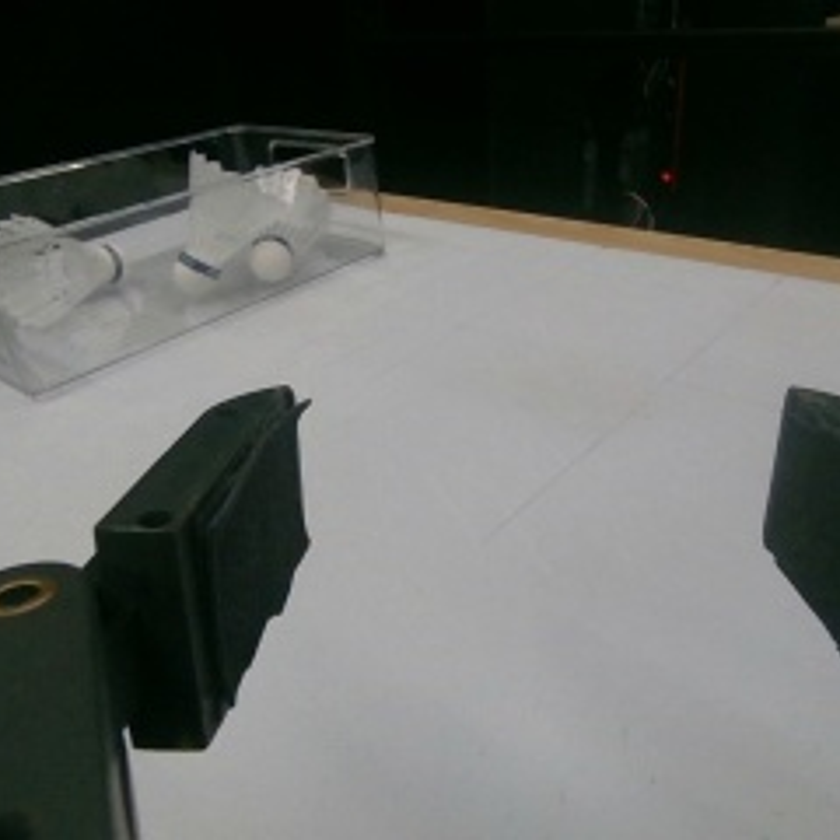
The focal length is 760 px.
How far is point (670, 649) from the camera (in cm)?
20.9
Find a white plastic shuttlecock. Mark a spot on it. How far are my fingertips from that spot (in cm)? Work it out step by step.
Where the fingertips would meet: at (534, 464), depth ≈ 11.2 cm
White plastic shuttlecock: at (50, 271), depth ≈ 35.4 cm
Ahead = object depth - fingertip depth = 35.4 - 11.2 = 24.2 cm
Right of the fingertips ≈ -20.7 cm
Down from the fingertips ≈ -7.6 cm
Total distance = √(ahead² + right² + down²) = √(24.2² + (-20.7)² + (-7.6)²) = 32.7 cm
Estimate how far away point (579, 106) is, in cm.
168.9
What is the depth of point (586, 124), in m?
1.72
